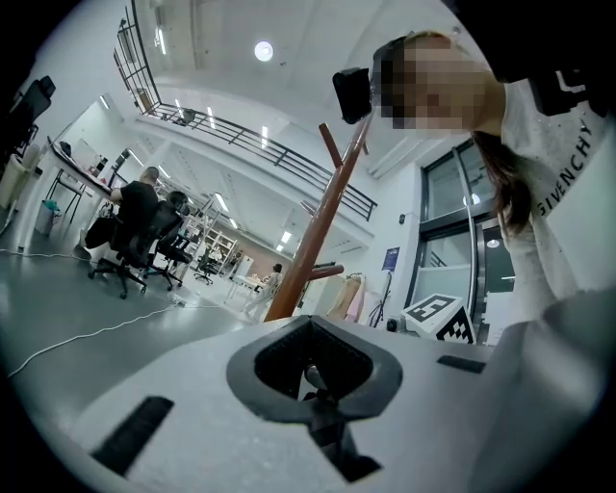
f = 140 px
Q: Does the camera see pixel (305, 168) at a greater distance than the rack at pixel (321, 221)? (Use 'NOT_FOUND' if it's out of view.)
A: yes
